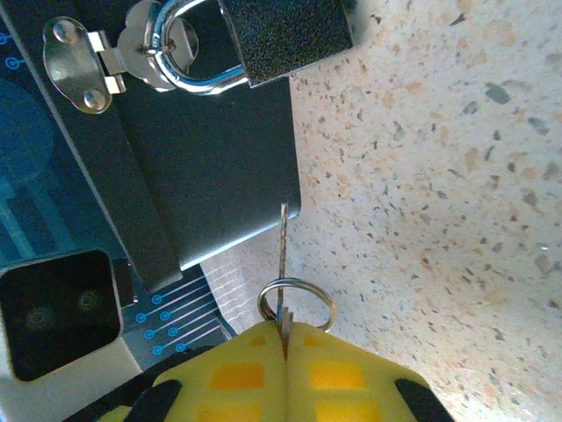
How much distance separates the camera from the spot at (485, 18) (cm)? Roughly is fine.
Roughly 6 cm from the viewpoint.
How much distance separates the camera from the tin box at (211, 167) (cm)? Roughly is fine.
Roughly 12 cm from the viewpoint.
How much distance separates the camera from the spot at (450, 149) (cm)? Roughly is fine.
Roughly 8 cm from the viewpoint.
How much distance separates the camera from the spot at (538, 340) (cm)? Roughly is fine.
Roughly 8 cm from the viewpoint.
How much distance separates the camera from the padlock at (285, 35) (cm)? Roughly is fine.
Roughly 8 cm from the viewpoint.
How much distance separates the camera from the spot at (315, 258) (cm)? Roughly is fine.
Roughly 17 cm from the viewpoint.
